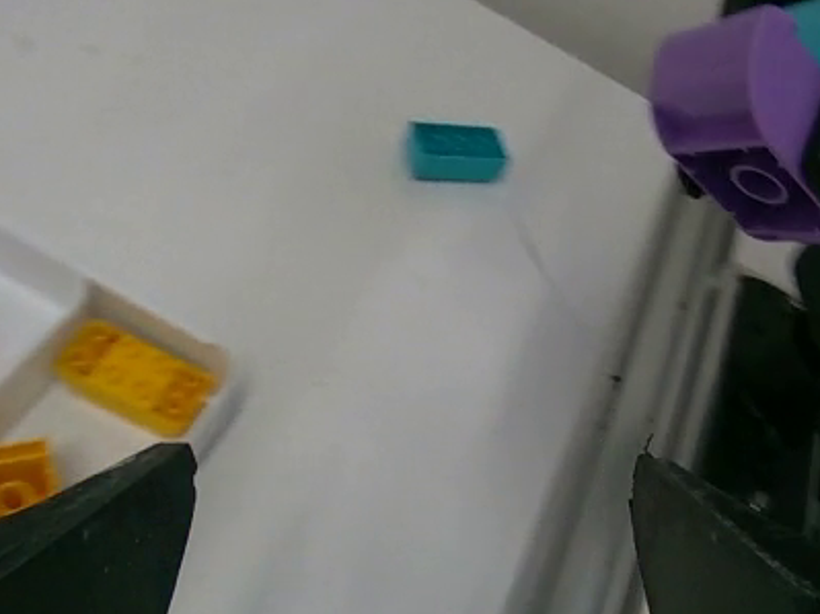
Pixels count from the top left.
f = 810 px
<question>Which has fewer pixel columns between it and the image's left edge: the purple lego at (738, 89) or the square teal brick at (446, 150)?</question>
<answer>the square teal brick</answer>
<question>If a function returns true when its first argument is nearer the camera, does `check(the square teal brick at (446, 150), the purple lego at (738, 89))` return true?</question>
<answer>no</answer>
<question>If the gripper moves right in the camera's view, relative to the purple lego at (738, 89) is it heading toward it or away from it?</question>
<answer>toward it</answer>
